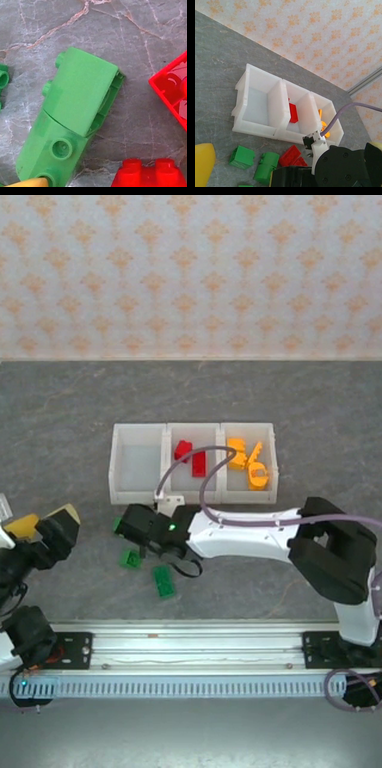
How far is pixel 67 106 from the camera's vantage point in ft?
0.323

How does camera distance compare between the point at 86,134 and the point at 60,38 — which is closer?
the point at 86,134

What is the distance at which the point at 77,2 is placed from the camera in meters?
0.127

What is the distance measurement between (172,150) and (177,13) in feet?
0.231

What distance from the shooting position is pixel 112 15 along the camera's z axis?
12.3cm

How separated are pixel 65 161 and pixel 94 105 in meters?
0.027

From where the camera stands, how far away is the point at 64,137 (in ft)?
0.316

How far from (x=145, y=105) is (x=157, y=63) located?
0.023 meters

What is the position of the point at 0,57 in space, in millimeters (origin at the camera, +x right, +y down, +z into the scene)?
(-52, -20, 138)

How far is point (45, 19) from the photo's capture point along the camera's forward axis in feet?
0.432

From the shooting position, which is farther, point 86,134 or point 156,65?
point 156,65

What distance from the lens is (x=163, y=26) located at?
11.7 cm

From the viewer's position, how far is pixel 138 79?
0.119m

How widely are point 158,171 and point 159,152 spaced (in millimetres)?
26

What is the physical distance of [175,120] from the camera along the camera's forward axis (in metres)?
0.114

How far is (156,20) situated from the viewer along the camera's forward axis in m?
0.118

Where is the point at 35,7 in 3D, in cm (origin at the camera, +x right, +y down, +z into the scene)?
(-3.2, -4.7, 13.3)

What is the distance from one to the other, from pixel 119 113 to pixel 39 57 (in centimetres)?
5.4

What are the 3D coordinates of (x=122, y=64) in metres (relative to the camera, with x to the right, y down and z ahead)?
(0.016, -0.015, 0.121)

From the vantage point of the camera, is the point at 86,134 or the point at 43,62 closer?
the point at 86,134
